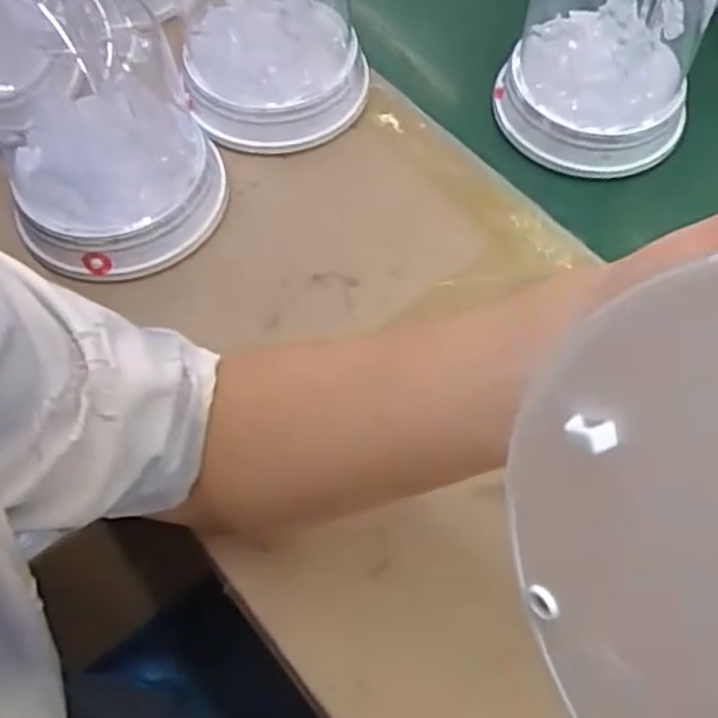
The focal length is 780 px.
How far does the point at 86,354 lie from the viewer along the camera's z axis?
1.054 feet

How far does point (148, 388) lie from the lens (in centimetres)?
35.3

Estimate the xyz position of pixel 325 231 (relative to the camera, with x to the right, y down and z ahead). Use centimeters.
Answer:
(-2.5, -9.6, 57.6)

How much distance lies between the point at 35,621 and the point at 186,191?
307 millimetres

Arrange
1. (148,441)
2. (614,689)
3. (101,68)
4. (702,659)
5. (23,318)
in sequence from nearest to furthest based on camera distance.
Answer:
(702,659), (614,689), (23,318), (148,441), (101,68)

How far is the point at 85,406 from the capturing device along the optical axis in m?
0.322

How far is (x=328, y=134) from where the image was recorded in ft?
1.990

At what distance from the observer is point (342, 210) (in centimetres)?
58.4

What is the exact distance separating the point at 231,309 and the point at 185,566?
1.857 ft

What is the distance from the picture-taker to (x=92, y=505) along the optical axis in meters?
0.351

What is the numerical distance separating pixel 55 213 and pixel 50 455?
262 mm

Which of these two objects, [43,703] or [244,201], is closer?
[43,703]

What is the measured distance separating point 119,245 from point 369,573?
0.274 metres

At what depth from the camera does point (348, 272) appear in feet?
1.825

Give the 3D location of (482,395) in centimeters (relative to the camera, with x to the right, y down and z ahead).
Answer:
(4.5, 1.3, 27.9)

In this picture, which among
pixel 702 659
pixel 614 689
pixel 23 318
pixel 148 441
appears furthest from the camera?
pixel 148 441

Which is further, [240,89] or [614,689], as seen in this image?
[240,89]

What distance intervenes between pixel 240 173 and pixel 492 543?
34.0 cm

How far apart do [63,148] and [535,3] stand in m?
0.367

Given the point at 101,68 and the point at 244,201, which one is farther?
the point at 244,201

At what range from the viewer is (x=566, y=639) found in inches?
6.41

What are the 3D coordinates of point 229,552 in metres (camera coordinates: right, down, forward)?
(-0.075, 0.112, 0.455)

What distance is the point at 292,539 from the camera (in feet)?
1.514
